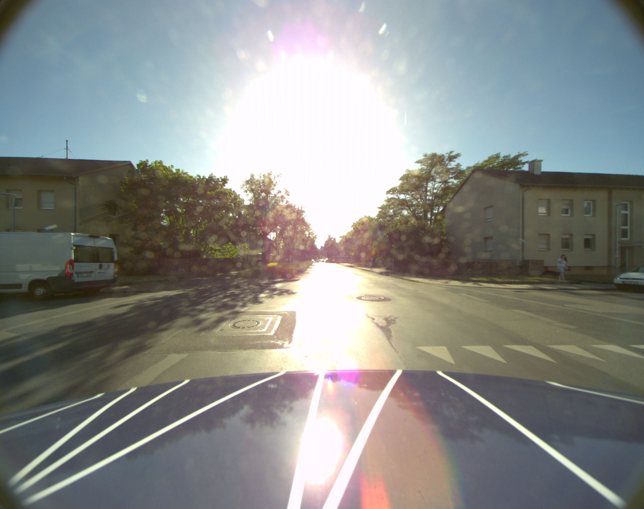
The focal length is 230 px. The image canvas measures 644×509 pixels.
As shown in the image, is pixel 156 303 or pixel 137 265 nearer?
pixel 156 303

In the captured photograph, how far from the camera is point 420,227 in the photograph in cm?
2483

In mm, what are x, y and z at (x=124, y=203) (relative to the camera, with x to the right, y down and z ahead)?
(-15798, -4234, 17955)

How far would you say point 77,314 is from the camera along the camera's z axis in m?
6.59

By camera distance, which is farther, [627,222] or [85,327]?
[627,222]

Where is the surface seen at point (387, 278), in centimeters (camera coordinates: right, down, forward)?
(546, 181, 1909)

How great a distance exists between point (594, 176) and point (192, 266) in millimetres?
38169

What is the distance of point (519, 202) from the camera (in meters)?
17.9

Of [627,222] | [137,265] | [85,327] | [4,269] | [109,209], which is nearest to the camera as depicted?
[85,327]

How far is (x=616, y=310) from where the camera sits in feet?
23.6

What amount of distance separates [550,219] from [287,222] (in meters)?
21.2

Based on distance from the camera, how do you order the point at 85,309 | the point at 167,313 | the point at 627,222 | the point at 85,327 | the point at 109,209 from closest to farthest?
the point at 85,327 < the point at 167,313 < the point at 85,309 < the point at 109,209 < the point at 627,222

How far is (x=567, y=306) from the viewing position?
7.85 meters

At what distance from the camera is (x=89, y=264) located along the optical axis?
8.94 metres

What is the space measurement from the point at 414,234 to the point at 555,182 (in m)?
11.7

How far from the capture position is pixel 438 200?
36.2m

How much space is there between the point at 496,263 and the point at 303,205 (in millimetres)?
27175

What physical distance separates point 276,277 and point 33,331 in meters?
12.9

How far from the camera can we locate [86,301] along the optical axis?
28.3 feet

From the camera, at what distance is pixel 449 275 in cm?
1660

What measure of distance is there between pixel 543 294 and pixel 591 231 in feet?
48.2

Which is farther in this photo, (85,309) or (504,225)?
(504,225)

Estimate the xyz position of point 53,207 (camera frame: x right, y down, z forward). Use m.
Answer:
(-19.42, -3.58, 16.27)
